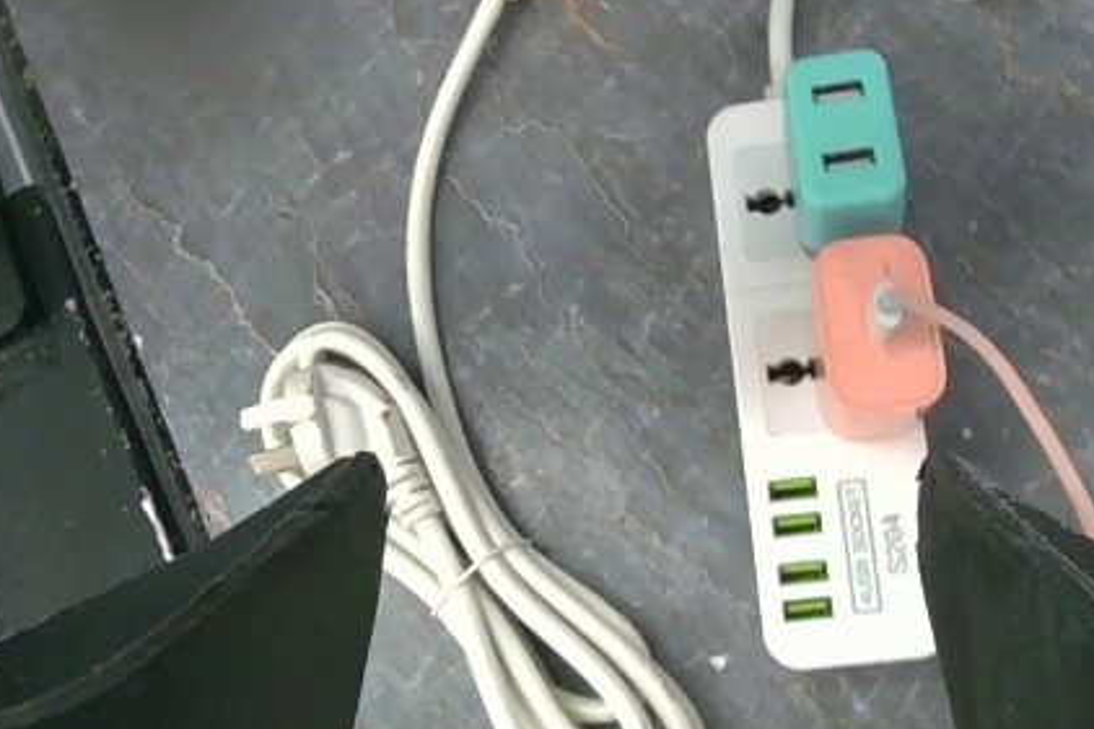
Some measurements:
With an aperture of 6 cm, is the gripper too narrow for the teal plug?
1) Yes 2) No
-> 2)
If you start at the white power strip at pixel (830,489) and move toward the teal plug in the picture, do you go down or up?
1) down 2) up
-> 2)
right or left: to end up in the horizontal centre of the frame, which way does the teal plug move?
1) left 2) right
-> 1)
